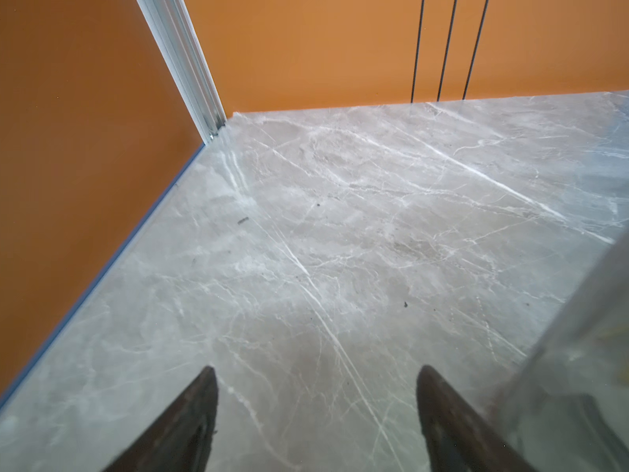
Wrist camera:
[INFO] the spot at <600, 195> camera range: 0.223 m.
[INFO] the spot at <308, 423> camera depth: 0.154 m.
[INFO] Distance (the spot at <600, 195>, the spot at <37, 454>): 0.449 m.
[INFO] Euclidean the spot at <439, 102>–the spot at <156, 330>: 0.415 m.
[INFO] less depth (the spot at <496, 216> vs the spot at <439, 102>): The spot at <496, 216>.
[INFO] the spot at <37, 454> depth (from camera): 0.167 m.
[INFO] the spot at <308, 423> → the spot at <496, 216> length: 0.212 m.
